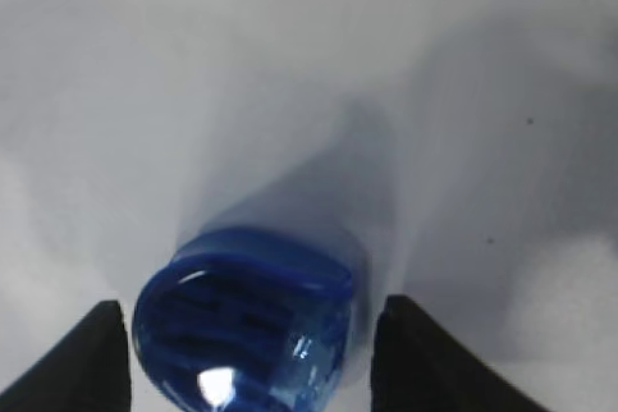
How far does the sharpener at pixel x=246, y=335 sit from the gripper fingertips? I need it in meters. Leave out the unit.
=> 0.006
